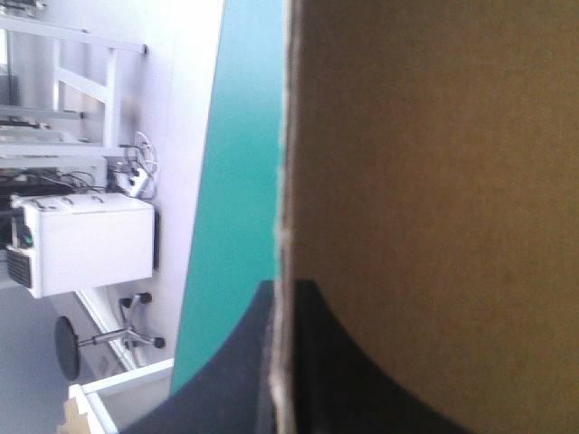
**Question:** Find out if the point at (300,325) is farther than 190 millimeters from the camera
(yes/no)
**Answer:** No

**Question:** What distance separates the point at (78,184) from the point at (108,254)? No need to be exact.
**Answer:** 400 millimeters

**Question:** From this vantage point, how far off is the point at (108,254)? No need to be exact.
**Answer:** 1995 millimeters

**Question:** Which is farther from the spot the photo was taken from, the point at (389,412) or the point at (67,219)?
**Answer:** The point at (67,219)

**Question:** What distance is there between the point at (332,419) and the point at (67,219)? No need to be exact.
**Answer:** 2015 millimeters

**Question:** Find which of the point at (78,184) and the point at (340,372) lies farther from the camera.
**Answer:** The point at (78,184)

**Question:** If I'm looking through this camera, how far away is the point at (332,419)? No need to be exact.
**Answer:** 61 millimeters

